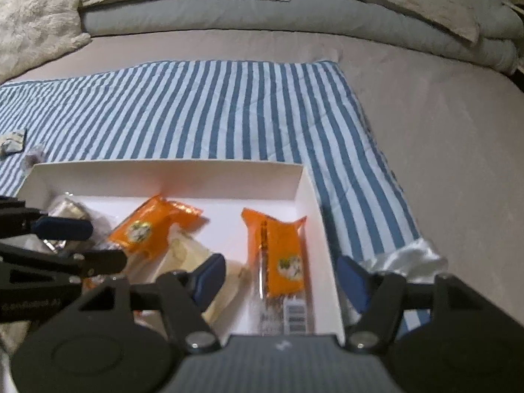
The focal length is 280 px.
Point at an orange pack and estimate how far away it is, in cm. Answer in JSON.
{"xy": [273, 243], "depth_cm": 22.7}
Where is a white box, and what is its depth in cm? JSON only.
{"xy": [114, 188], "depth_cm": 26.5}
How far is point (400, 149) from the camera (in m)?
0.411
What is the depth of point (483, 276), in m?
0.273
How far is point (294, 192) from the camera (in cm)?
29.5
